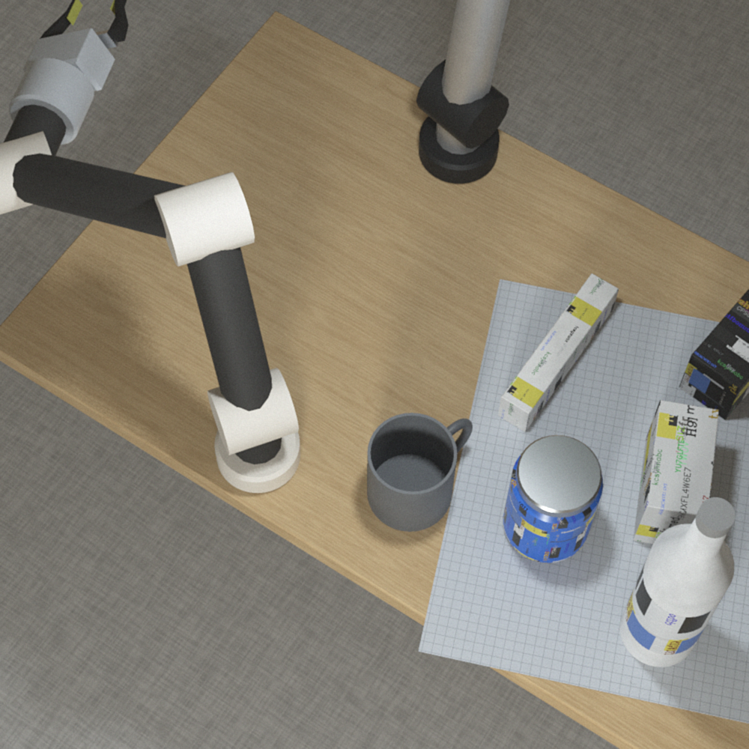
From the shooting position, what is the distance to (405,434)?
5.451ft

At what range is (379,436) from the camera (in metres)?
1.629

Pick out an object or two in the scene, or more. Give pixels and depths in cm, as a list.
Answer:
- mug [413, 467]: 169.8 cm

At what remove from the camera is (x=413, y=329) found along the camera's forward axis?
1778 mm

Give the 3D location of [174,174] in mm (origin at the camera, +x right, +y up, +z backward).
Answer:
(-229, 229, -1868)

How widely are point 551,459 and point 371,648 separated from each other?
2.674 ft

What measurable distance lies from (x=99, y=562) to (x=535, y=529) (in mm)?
960

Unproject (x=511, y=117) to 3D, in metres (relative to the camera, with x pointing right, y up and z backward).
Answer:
(0.230, 0.430, -2.724)

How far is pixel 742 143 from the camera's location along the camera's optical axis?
8.870 feet

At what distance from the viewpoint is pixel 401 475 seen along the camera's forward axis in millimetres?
1693

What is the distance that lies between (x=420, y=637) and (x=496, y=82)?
98.6 centimetres

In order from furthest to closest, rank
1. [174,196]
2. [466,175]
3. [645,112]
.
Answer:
1. [645,112]
2. [466,175]
3. [174,196]

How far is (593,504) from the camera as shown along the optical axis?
156.2 centimetres

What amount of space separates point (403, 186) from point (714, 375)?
0.425m

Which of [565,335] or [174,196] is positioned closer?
[174,196]

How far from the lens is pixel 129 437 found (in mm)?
1730

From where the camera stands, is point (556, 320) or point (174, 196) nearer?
point (174, 196)

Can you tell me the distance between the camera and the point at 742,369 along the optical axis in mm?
1672
